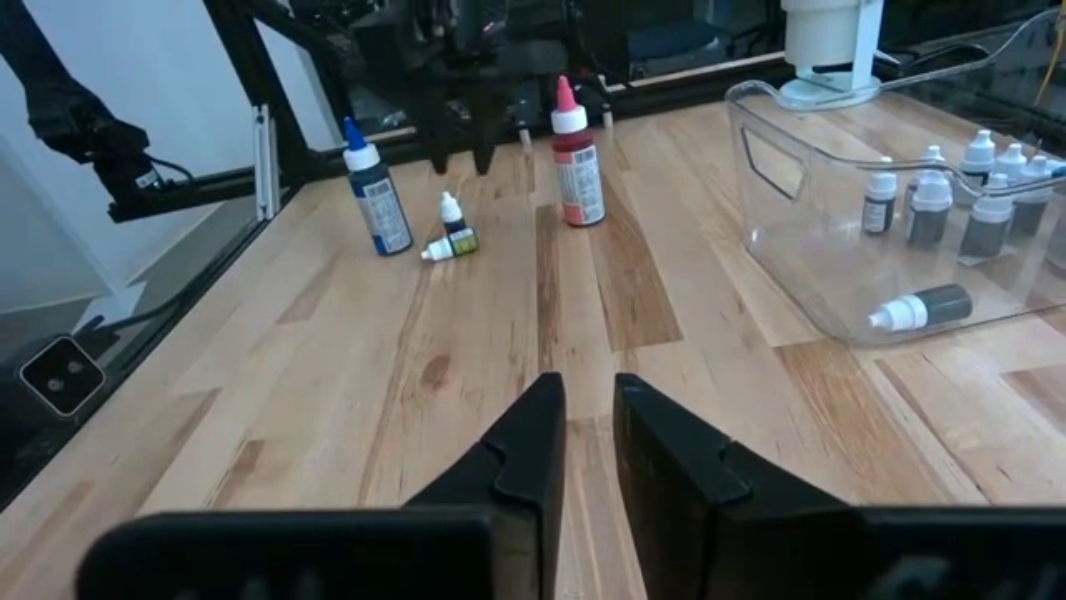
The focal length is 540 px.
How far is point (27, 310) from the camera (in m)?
2.415
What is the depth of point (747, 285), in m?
0.351
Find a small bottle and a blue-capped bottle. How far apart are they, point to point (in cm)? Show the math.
Small bottle: pixel (941, 305), depth ≈ 27.6 cm
Blue-capped bottle: pixel (368, 172), depth ≈ 45.4 cm
Gap in the image plane ≈ 36.8 cm
Depth gap = 45.4 − 27.6 = 17.8 cm
Total distance = √(gap in the image plane² + depth gap²) = √(36.8² + 17.8²) = 40.9 cm
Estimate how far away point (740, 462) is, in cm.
6.7
